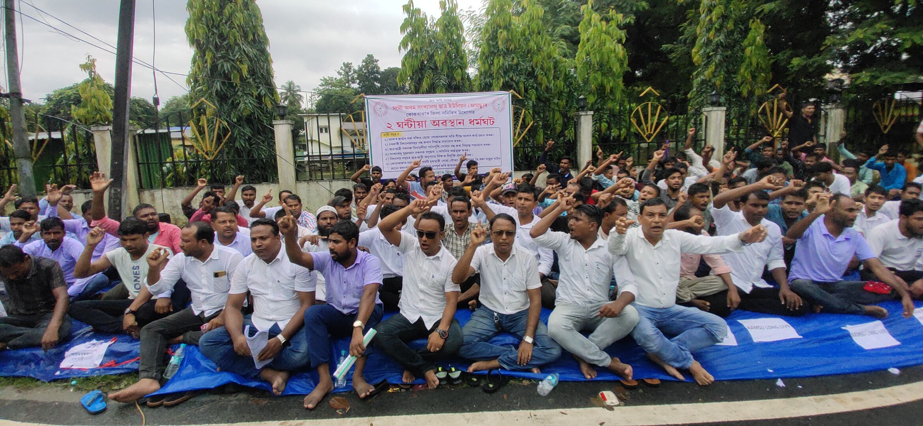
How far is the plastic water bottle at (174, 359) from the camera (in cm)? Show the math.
Endpoints: (183, 343), (167, 379)
Real span: about 31.9 cm
Apparent span = sqrt((183 - 167)^2 + (379 - 343)^2) = 39 px
Focal length: about 480 px
Depth = focal length * real span / apparent span = 480 * 31.9 / 39 = 392.6 cm
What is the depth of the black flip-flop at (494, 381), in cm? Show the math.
Endpoints: (485, 380), (510, 380)
Real span: about 19.0 cm
Apparent span = 510 - 485 = 25 px
Depth = focal length * real span / apparent span = 480 * 19.0 / 25 = 364.8 cm
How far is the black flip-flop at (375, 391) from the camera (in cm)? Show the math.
Endpoints: (361, 398), (388, 382)
Real span: about 23.4 cm
Apparent span = sqrt((388 - 361)^2 + (398 - 382)^2) = 31 px
Depth = focal length * real span / apparent span = 480 * 23.4 / 31 = 362.3 cm
